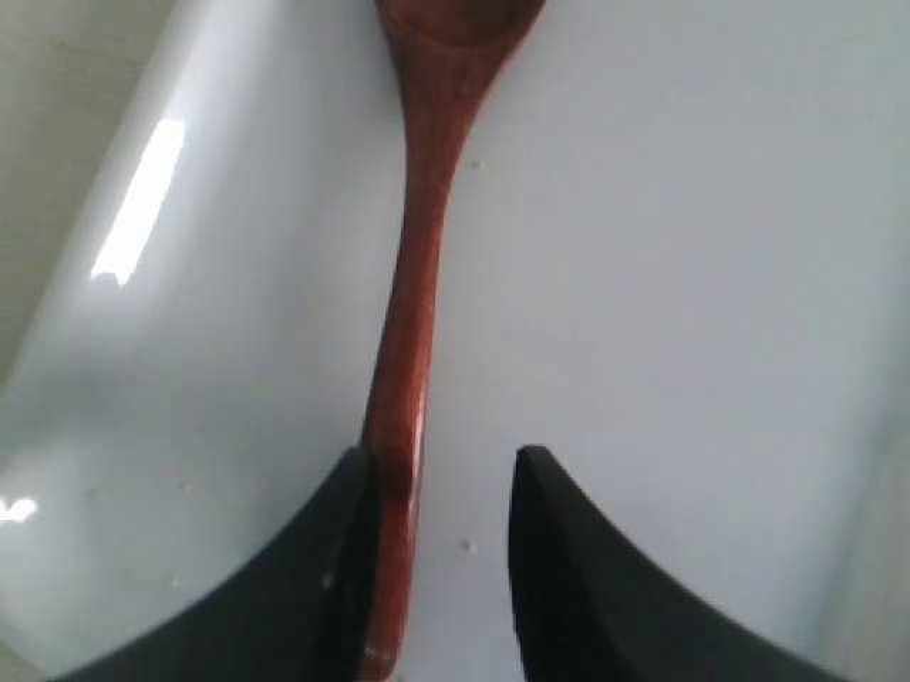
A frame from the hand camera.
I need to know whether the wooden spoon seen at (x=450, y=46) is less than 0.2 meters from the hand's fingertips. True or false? True.
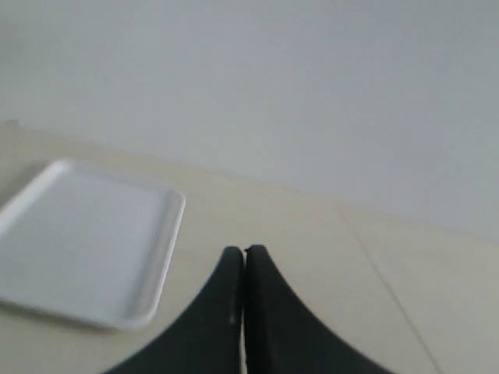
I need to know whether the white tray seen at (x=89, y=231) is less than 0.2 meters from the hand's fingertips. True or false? False.
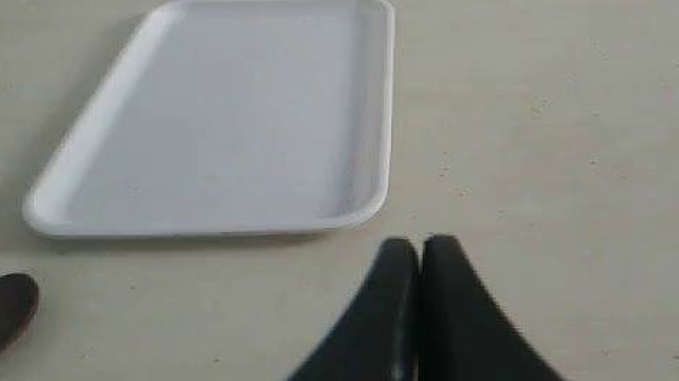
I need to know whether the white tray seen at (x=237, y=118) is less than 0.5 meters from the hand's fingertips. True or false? True.
